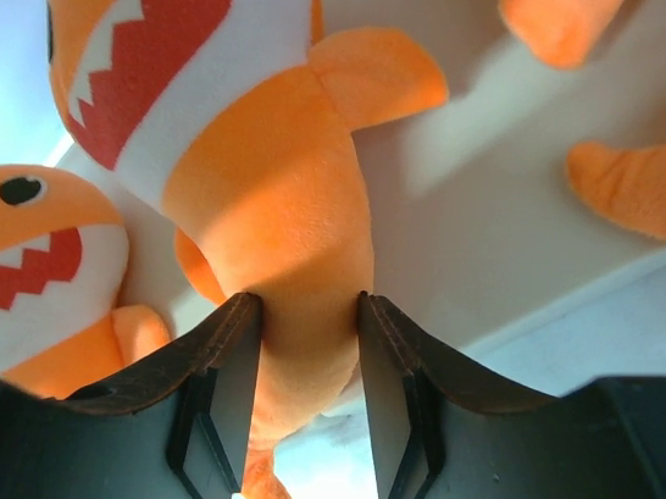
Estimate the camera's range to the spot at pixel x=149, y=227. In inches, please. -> 10.1 inches.
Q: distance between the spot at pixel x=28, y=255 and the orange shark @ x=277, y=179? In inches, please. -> 5.9 inches.
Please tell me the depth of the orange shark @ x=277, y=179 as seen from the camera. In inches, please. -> 5.2 inches.
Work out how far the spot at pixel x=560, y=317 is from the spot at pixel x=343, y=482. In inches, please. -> 4.2 inches.
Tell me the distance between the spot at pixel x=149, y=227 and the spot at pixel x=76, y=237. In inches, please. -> 1.6 inches.
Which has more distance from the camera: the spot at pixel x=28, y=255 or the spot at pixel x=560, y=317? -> The spot at pixel x=28, y=255.
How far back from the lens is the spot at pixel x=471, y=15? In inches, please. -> 6.4 inches.
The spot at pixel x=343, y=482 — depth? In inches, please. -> 7.7 inches.
